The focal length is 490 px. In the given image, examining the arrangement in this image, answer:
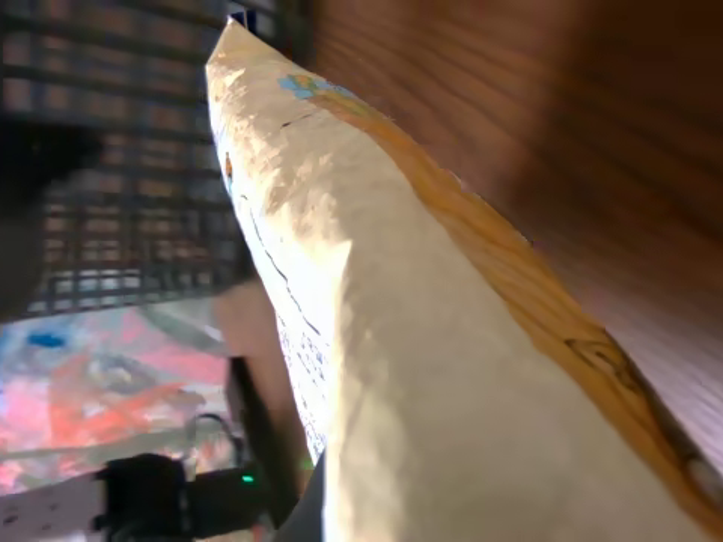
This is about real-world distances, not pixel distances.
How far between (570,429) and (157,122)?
1.550 feet

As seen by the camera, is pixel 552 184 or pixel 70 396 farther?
pixel 70 396

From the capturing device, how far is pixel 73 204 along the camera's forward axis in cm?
46.2

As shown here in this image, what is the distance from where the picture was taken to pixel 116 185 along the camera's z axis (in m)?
0.470

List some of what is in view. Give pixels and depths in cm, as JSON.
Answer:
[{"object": "packet", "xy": [419, 377], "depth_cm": 6.6}, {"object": "tabletop", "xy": [690, 181], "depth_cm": 16.2}]

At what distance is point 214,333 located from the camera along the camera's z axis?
1088mm

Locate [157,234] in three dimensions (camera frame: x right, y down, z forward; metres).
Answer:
(-0.211, -0.038, 0.515)

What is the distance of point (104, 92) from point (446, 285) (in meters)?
0.442

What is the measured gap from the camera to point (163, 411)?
1.140 m

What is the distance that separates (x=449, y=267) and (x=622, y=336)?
0.138m

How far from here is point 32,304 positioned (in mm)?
502

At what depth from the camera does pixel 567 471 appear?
55 millimetres

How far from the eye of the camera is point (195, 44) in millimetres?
432

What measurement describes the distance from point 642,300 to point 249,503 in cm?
44.9

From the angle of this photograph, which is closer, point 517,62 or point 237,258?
point 517,62

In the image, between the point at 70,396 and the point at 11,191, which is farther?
the point at 70,396

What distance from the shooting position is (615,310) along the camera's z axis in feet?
0.612

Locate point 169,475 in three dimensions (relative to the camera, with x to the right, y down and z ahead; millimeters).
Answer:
(-189, 202, 491)
